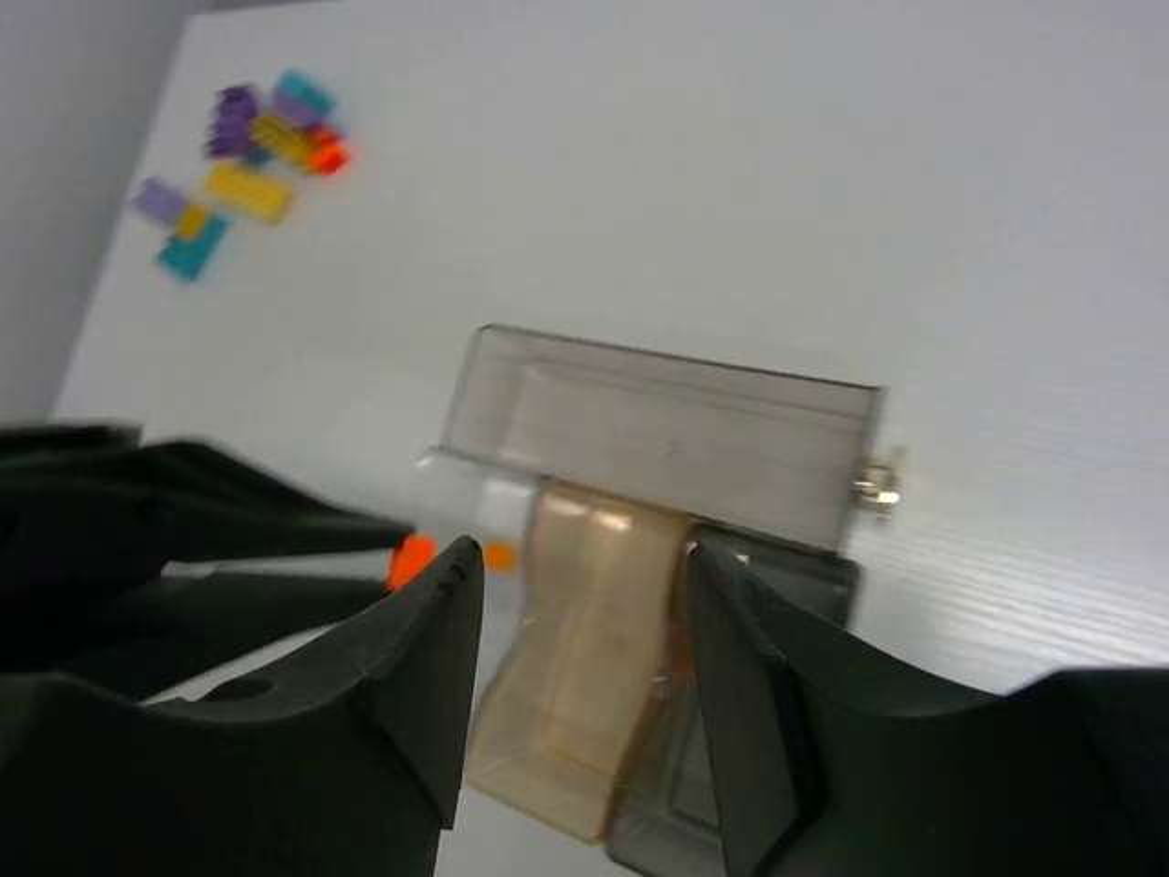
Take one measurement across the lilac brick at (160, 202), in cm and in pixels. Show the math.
Real size ≈ 3.5 cm
Edge pixels: (140, 189), (180, 214)
Size in the image = √((180 − 140)² + (214 − 189)²) = 47 px
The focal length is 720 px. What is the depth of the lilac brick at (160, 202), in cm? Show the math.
Distance from the camera = focal length × real size / size in the image = 720 × 3.5 / 47 = 53.6 cm
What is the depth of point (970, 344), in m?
0.368
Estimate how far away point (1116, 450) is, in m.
0.334
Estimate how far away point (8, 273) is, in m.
0.666
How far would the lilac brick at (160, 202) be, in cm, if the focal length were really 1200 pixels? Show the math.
Distance from the camera = focal length × real size / size in the image = 1200 × 3.5 / 47 = 89.4 cm
